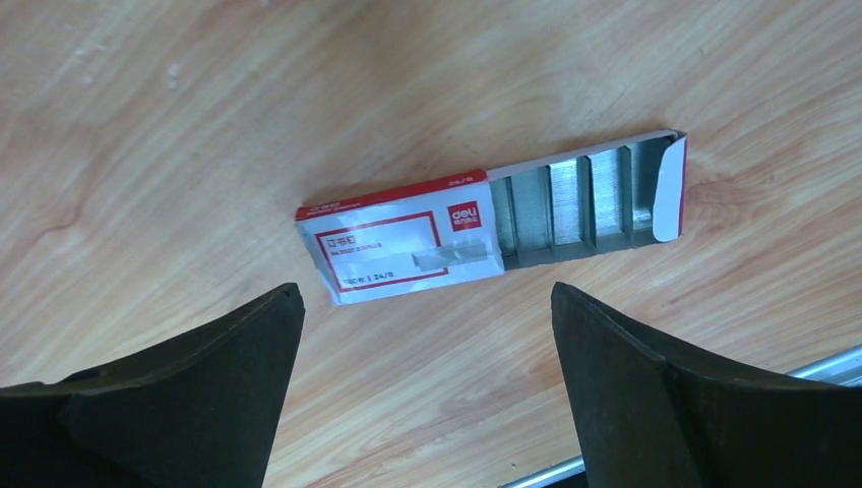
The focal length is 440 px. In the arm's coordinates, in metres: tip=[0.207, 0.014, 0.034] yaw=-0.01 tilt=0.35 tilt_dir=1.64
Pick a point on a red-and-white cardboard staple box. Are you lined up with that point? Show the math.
Red-and-white cardboard staple box: pixel (407, 239)
Spot straight below the gripper: (411, 272)
Gap right in the picture: about -0.001 m
Gap up in the picture: about 0.014 m
Picture right, in the arm's axes = (cos(yaw), sin(yaw)) = (cos(-0.01), sin(-0.01)) = (1.000, -0.010)
Picture up, in the arm's axes = (-sin(yaw), cos(yaw)) = (0.010, 1.000)
Move = gap right * picture right + gap up * picture up = -0.001 * (1.000, -0.010) + 0.014 * (0.010, 1.000) = (-0.001, 0.014) m
Goal = tip + move = (0.207, 0.014) + (-0.001, 0.014) = (0.206, 0.028) m
Distance to move = sqrt((-0.001)^2 + 0.014^2) = 0.014 m
Lined up (within 0.02 m)? 0.014 < 0.02, so yes
